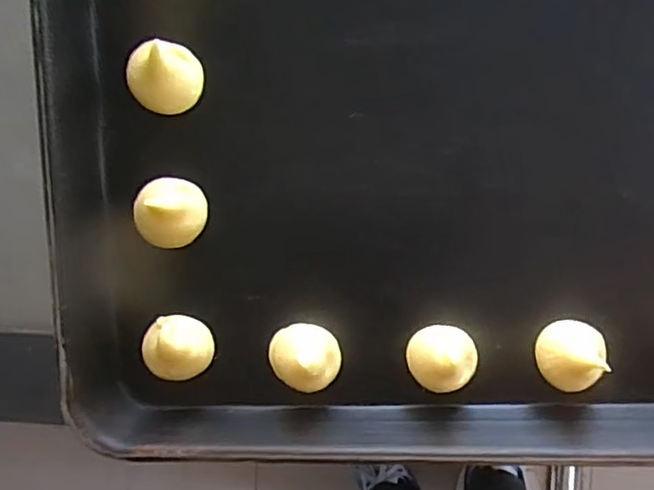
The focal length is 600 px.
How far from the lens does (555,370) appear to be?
0.25 m

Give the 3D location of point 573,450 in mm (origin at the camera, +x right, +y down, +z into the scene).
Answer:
(99, 83, 239)

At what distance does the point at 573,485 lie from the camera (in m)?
1.07

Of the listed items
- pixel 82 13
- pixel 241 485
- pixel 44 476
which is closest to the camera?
pixel 82 13

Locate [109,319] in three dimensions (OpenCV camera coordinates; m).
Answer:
(-0.098, 0.034, 0.273)

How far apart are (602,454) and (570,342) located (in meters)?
0.04

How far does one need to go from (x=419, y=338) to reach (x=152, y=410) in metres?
0.12

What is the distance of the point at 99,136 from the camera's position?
0.27 meters

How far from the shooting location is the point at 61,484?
1.32 metres

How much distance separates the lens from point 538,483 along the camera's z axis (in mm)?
1064

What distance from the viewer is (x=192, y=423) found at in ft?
0.87

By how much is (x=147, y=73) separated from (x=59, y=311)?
10.4 centimetres

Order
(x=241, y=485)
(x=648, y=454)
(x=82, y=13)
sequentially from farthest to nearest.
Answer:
(x=241, y=485), (x=82, y=13), (x=648, y=454)

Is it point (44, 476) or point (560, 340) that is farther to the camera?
point (44, 476)

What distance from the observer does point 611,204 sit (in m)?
0.52

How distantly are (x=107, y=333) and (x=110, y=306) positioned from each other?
0.039 ft

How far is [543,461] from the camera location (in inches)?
9.38

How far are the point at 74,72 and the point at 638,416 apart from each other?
28.0 centimetres

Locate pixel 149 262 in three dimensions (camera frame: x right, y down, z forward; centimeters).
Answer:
(-8.4, 0.8, 28.9)

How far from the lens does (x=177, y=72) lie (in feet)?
0.85

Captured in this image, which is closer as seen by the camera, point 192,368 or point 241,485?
point 192,368

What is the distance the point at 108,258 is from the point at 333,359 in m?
0.11
